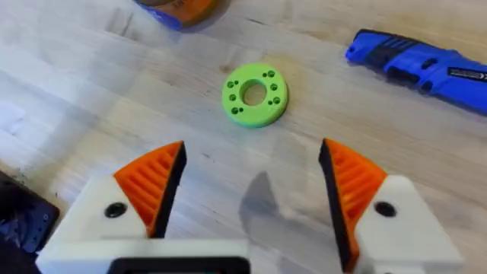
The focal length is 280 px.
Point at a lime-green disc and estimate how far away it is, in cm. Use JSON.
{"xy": [254, 116], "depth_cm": 36.7}
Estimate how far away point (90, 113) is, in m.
0.45
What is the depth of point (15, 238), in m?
0.41
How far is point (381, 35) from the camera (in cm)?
33.5
